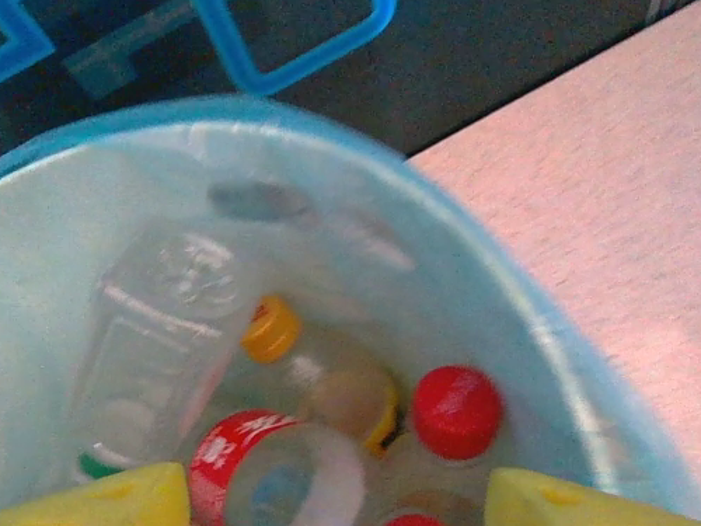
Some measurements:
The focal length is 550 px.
Input: If the camera moved only as far as the red-capped bottle at (456, 411) is away, would it still fall short of the yellow-capped bottle at (272, 330)?
Output: yes
Input: To drag the red-capped bottle at (456, 411) away from the yellow-capped bottle at (272, 330), should I pull it rightward in the picture?
Output: yes
Input: To place a cup beside the yellow-capped bottle at (272, 330) on the side away from the red-capped bottle at (456, 411), should it go right or left of the yellow-capped bottle at (272, 330) in the image?
Output: left
Input: Which of the red-capped bottle at (456, 411) or the yellow-capped bottle at (272, 330) could the wrist camera touch with a longer straight move?
Output: the yellow-capped bottle
Input: If the bin at (516, 289) were nudged away from the picture's centre line, which way would it travel, left or right?
Output: right
